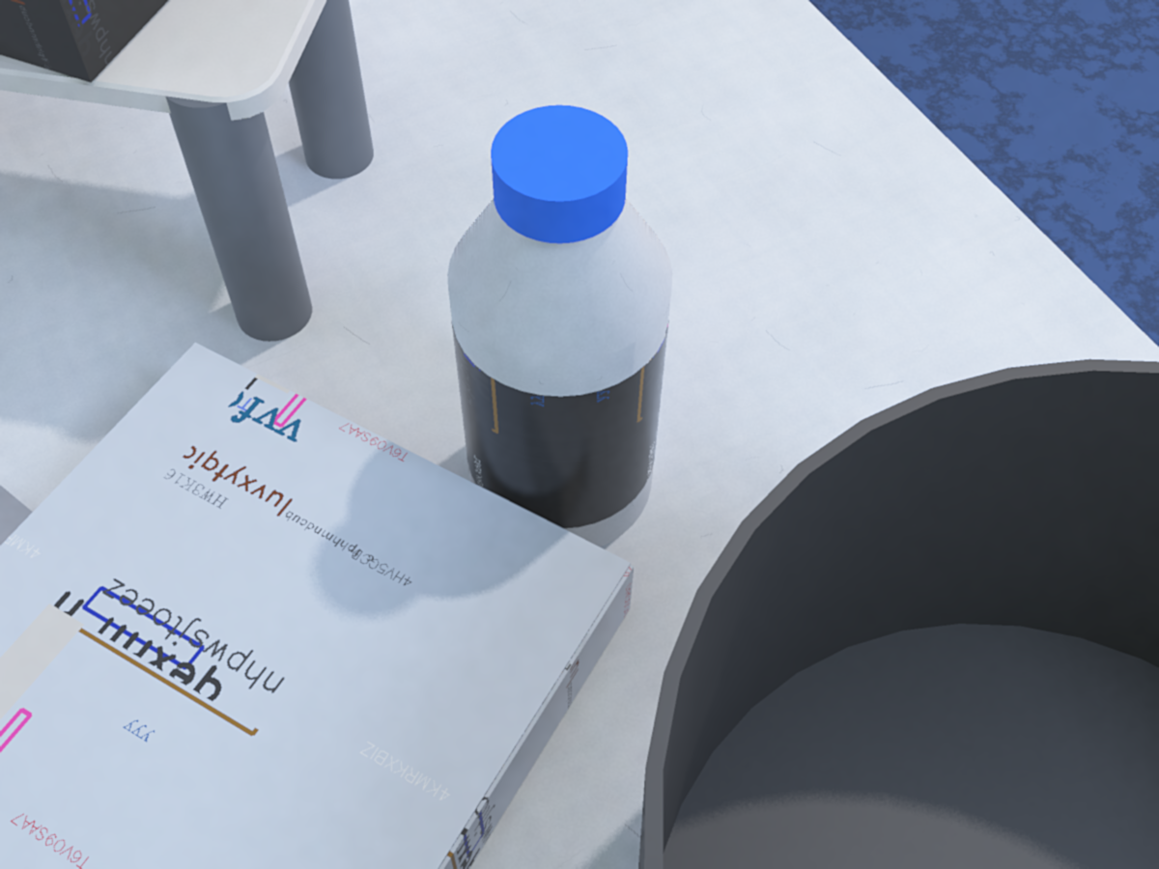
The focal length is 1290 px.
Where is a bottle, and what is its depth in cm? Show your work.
Pixel: (561, 326)
Edge pixels: (451, 313), (667, 333)
Apparent span = √((667 − 451)² + (333 − 313)²) = 217 px
Real span ≈ 5.2 cm
Distance = focal length × real span ÷ apparent span = 1290 × 5.2 ÷ 217 = 30.9 cm
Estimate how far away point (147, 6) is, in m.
0.349
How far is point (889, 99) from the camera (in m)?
0.484
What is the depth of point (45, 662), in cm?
32.2
